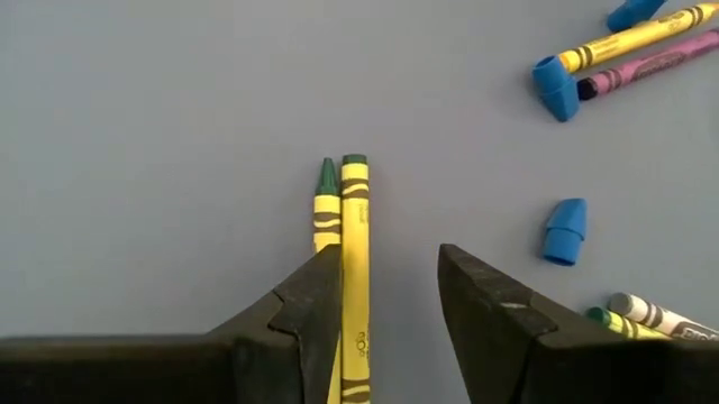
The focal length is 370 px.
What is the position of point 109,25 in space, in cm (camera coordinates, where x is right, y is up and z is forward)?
(-8.3, 5.9, 12.2)

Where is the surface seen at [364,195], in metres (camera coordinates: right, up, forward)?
(0.002, 0.001, 0.118)

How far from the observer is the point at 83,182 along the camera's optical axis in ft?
0.37

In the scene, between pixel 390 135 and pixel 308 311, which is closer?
pixel 308 311

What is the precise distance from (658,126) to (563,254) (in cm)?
7.6

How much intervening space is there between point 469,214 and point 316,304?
3.11 inches

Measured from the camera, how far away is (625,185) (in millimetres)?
141

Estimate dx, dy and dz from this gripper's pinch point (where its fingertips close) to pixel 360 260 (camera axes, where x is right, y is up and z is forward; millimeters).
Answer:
(-10, 0, 5)

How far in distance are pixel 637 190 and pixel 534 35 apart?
73mm

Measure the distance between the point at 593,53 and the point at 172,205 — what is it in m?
0.16

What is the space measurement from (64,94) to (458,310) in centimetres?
13.6

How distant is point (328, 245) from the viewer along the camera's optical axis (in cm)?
10.4

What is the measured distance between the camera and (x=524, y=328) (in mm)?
62

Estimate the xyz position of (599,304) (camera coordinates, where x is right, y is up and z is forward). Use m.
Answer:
(0.087, -0.038, 0.132)

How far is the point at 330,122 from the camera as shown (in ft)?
0.42

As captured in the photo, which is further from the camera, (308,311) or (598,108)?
(598,108)

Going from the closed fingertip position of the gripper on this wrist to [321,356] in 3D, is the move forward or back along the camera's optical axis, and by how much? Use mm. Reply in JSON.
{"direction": "back", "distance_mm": 36}

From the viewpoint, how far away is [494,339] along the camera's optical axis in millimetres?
72

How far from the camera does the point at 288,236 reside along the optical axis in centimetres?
11.9

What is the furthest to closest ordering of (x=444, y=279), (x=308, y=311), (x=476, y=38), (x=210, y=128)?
(x=476, y=38) > (x=210, y=128) > (x=444, y=279) > (x=308, y=311)

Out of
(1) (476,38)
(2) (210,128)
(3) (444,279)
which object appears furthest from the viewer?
(1) (476,38)

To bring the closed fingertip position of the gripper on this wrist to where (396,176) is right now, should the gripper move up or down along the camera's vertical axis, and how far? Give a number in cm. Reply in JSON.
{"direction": "up", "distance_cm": 2.7}

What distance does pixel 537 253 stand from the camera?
131mm

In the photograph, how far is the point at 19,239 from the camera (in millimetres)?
108

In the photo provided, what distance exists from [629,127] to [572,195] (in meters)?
0.04

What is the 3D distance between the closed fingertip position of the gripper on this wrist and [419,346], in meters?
0.03

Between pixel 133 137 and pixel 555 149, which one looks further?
pixel 555 149
